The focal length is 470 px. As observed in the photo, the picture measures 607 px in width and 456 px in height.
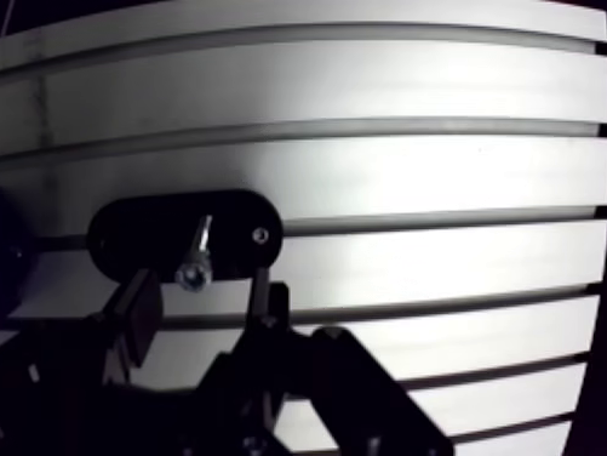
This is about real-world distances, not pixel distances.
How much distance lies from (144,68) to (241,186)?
0.262ft

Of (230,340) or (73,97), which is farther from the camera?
(230,340)

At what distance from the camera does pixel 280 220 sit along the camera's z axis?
0.230 m

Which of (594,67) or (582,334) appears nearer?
(594,67)

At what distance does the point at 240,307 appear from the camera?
25.0 centimetres

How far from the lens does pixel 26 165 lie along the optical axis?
231 millimetres

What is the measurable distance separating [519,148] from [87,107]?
0.233 m

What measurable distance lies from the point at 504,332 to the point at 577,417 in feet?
0.451

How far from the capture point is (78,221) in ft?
0.770

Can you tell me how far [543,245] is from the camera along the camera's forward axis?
247mm

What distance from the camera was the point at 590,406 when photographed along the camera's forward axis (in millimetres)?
306

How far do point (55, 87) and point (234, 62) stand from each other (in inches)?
3.93

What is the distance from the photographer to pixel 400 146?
232 millimetres

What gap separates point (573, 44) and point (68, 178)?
0.993 ft

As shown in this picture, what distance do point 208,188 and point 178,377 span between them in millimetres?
114

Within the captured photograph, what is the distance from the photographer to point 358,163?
9.19 inches

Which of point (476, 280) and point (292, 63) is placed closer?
point (292, 63)

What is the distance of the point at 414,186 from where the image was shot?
0.776ft

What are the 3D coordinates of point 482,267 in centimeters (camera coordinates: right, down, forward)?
(10.1, 2.2, 24.8)

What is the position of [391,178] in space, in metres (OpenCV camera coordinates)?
(0.045, -0.025, 0.236)

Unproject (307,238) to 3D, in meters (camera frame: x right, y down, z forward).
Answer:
(0.002, 0.005, 0.241)
